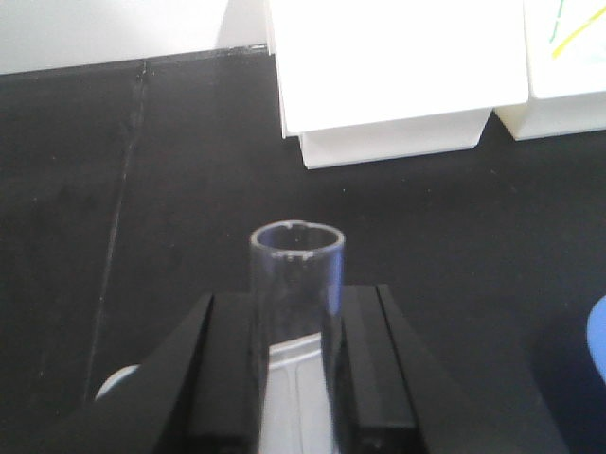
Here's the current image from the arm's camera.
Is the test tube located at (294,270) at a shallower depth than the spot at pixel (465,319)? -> Yes.
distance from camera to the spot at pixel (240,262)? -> The camera sees the spot at pixel (240,262) at a depth of 29.9 cm.
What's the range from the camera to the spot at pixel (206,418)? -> The estimated depth of the spot at pixel (206,418) from the camera is 7.3 cm.
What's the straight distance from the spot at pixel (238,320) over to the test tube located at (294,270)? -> As the crow flies, the spot at pixel (238,320) to the test tube located at (294,270) is 1.8 cm.
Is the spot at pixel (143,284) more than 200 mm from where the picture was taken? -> Yes.
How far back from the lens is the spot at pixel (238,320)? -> Along the camera's viewing axis, the spot at pixel (238,320) is 9.9 cm out.
